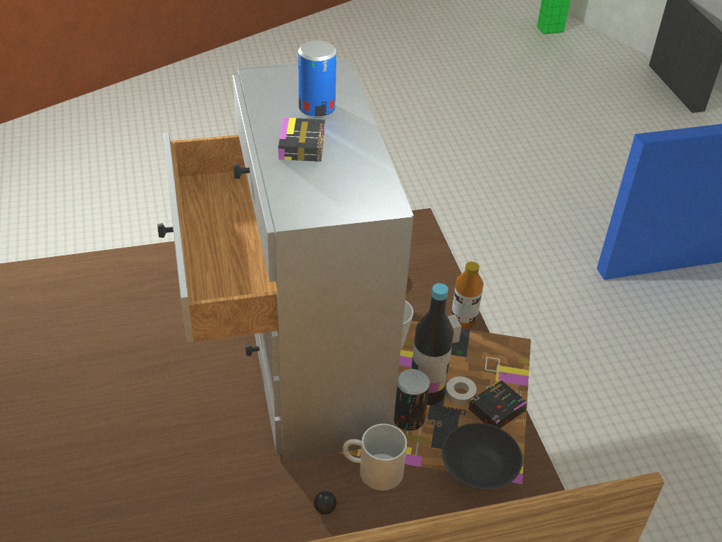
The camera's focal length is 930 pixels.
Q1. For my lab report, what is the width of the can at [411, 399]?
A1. 0.06 m.

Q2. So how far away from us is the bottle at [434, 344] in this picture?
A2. 1.82 m.

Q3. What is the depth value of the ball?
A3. 1.71 m.

